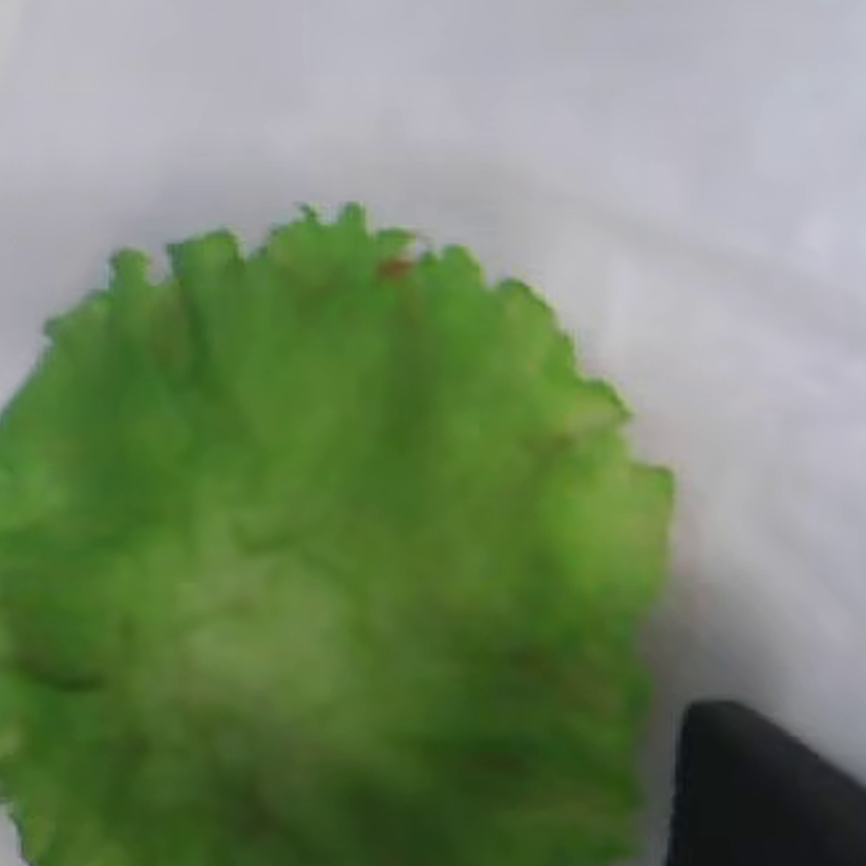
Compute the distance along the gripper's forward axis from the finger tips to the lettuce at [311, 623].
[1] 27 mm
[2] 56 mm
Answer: 2
